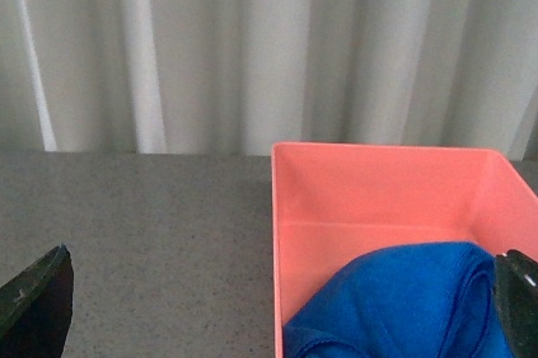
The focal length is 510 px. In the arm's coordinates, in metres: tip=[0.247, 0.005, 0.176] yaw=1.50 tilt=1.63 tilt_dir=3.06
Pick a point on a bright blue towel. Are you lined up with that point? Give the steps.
Bright blue towel: at (398, 352)
Spot straight below the gripper: below the image
Error right in the image ≈ 0.102 m
Error up in the image ≈ 0.165 m
Image right, in the arm's axes = (cos(yaw), sin(yaw)) = (cos(1.50), sin(1.50)) = (0.071, 0.997)
Image up, in the arm's axes = (-sin(yaw), cos(yaw)) = (-0.997, 0.071)
Move = error right * image right + error up * image up = 0.102 * (0.071, 0.997) + 0.165 * (-0.997, 0.071) = (-0.157, 0.113) m
Goal = tip + move = (0.247, 0.005) + (-0.157, 0.113) = (0.090, 0.118) m
Distance to move = sqrt((-0.157)^2 + 0.113^2) = 0.193 m
Lined up (within 0.02 m)? 0.193 >= 0.02, so no
